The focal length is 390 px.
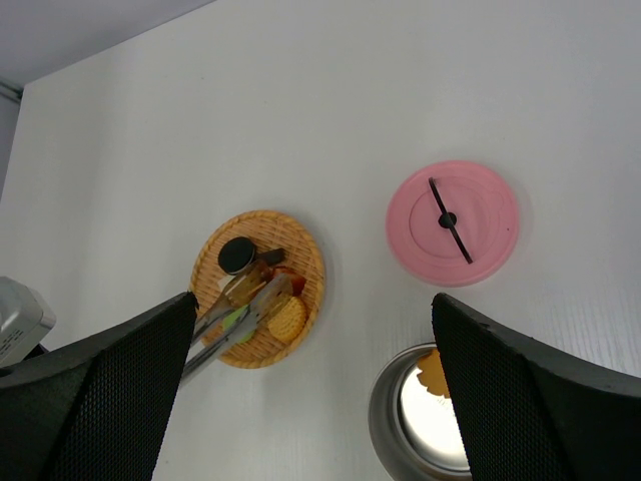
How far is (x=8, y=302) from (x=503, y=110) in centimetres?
43.0

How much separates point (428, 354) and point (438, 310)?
22.8 centimetres

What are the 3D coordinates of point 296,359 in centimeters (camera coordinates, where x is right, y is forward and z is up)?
(-2.5, 42.3, -12.4)

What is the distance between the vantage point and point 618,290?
0.319 m

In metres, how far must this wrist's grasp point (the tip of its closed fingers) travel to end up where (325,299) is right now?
0.279

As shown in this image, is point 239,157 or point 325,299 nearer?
point 325,299

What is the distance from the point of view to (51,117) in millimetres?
747

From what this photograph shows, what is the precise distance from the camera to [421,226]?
0.389 metres

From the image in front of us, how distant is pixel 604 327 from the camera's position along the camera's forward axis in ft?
1.040

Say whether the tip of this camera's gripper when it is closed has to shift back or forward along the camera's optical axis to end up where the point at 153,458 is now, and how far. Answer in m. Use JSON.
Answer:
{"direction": "back", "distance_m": 0.037}

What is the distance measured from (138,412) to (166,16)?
0.751 m

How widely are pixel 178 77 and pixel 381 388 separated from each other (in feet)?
1.806

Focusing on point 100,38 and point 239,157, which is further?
point 100,38

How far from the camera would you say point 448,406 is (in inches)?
13.58

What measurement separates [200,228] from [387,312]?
0.900 ft

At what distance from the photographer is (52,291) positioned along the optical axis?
62.4 centimetres

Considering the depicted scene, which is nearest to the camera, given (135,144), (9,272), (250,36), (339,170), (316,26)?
(339,170)

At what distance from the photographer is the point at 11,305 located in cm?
21.0

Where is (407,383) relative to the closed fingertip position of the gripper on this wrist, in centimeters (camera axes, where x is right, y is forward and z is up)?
(8.3, 20.9, -10.7)

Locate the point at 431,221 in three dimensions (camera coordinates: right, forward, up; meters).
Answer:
(0.109, 0.386, 0.022)

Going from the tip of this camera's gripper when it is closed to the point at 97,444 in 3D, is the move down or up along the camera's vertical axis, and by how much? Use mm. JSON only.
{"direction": "down", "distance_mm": 23}

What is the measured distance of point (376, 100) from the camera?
0.456 m

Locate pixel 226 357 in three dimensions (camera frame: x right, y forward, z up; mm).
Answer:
(-104, 434, -126)

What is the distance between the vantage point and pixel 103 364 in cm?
8.5

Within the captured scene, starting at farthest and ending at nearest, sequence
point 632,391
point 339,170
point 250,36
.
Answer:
1. point 250,36
2. point 339,170
3. point 632,391

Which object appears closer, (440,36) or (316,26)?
(440,36)
